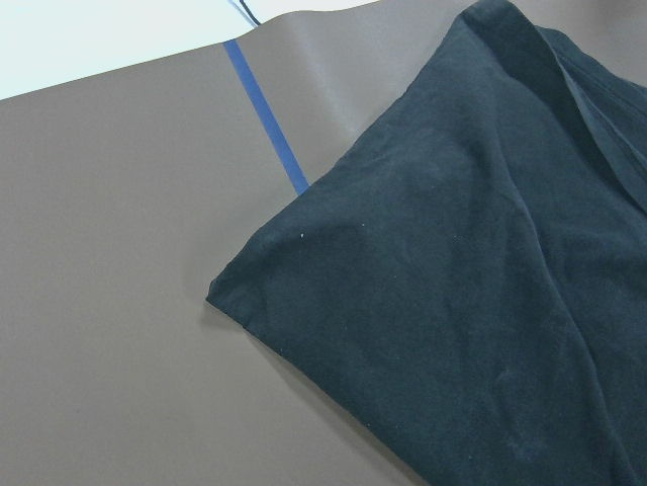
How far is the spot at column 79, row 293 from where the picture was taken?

27.8 centimeters

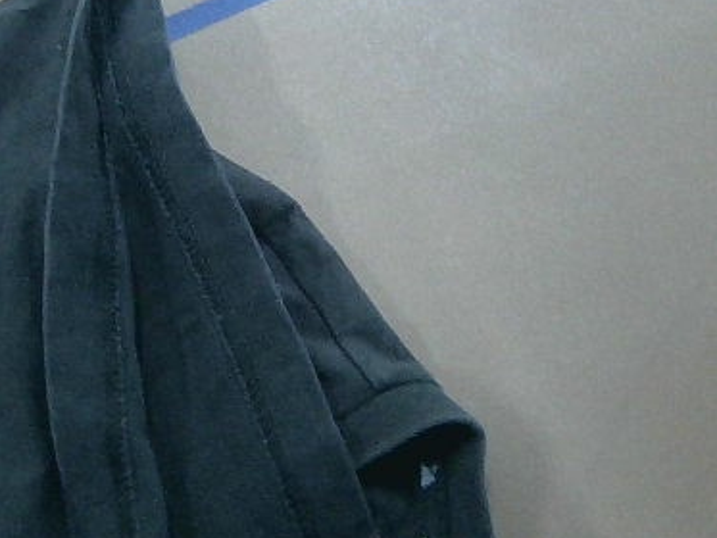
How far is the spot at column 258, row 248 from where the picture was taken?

26.9 centimeters

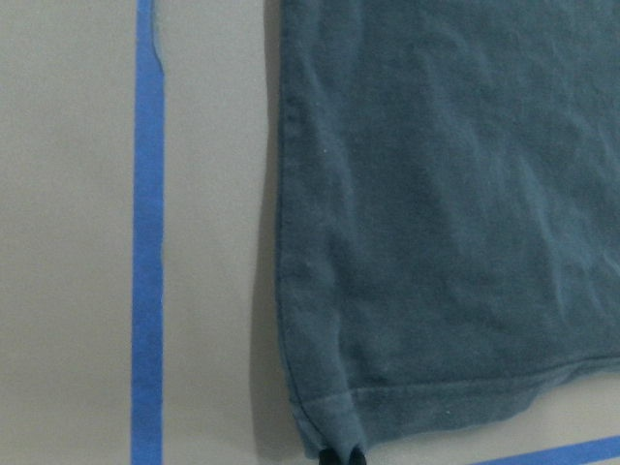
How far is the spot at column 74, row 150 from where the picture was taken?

15.0 centimeters

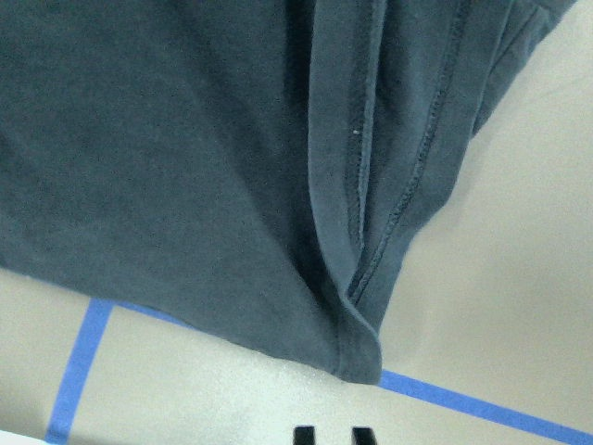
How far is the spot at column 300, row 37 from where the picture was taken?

18.1 centimeters

